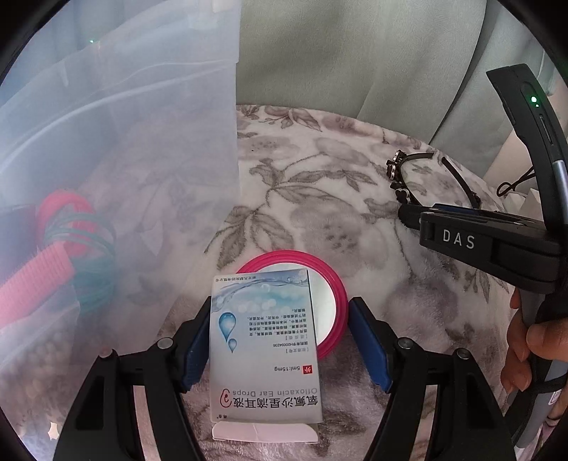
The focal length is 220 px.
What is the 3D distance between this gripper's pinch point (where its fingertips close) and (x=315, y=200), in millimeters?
76

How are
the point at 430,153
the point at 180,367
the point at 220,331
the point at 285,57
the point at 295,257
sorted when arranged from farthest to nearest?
1. the point at 430,153
2. the point at 285,57
3. the point at 295,257
4. the point at 220,331
5. the point at 180,367

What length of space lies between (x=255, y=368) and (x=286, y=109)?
0.865 feet

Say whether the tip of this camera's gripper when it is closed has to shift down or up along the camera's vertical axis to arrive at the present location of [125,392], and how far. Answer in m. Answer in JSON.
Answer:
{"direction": "down", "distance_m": 0.022}

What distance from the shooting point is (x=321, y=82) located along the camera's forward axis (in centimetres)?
19.1

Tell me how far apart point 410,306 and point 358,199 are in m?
0.089

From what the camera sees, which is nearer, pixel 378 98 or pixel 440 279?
pixel 440 279

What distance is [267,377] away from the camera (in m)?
0.074

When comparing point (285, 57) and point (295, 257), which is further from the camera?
point (285, 57)

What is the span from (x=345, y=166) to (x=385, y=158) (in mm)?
57

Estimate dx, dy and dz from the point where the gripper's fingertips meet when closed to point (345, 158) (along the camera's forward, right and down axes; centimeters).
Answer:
(6.1, 6.1, -11.7)

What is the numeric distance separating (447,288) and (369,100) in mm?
197

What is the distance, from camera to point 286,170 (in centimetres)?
17.6

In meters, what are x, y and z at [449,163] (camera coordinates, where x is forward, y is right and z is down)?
(0.208, 0.219, -0.106)

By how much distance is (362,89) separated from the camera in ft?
0.568

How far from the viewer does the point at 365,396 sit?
8.8cm

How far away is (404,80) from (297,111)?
5.18 inches

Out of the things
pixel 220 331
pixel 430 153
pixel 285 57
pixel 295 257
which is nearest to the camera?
pixel 220 331

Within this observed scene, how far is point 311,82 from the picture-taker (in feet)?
0.641

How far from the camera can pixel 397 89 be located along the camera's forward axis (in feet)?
0.515

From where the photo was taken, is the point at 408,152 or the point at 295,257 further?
the point at 408,152

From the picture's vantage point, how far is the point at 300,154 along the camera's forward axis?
191mm

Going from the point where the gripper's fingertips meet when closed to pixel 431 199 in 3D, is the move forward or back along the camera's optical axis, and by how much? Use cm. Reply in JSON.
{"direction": "forward", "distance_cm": 4.3}

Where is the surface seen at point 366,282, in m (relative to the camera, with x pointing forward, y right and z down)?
(0.125, 0.051, 0.023)

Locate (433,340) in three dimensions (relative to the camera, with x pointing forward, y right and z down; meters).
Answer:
(0.103, 0.095, 0.061)

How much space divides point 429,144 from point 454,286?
0.179m

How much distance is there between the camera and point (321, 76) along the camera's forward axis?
7.31 inches
